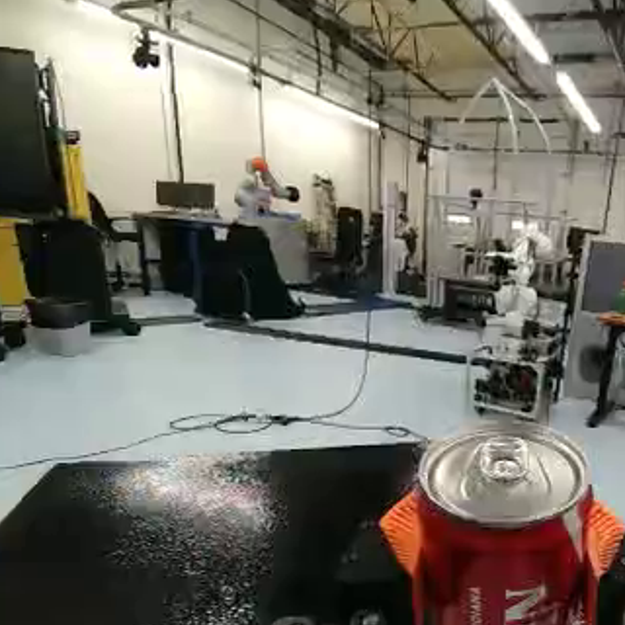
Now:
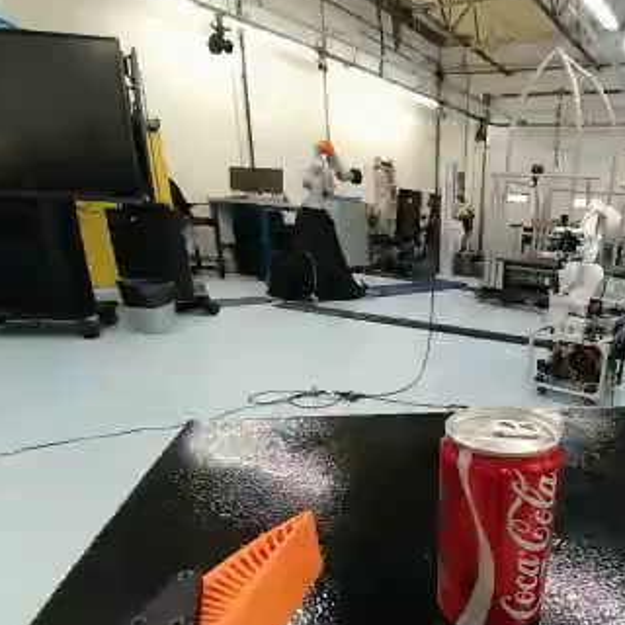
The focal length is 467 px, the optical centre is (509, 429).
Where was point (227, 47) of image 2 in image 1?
[153, 62]
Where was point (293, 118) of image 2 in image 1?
[226, 134]
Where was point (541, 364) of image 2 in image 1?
[480, 383]
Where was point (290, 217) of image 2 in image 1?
[221, 234]
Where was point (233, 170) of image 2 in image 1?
[160, 185]
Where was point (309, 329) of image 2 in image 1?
[240, 348]
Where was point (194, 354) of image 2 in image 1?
[111, 377]
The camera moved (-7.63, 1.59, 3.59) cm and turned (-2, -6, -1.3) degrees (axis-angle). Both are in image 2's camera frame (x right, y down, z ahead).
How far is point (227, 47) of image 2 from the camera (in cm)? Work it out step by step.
Same point in image 1: (153, 62)
Lens distortion: too large to triangulate
Depth ≈ 455.8 cm
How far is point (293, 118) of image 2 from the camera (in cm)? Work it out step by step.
Same point in image 1: (226, 134)
Lens distortion: too large to triangulate
Depth ≈ 649.8 cm
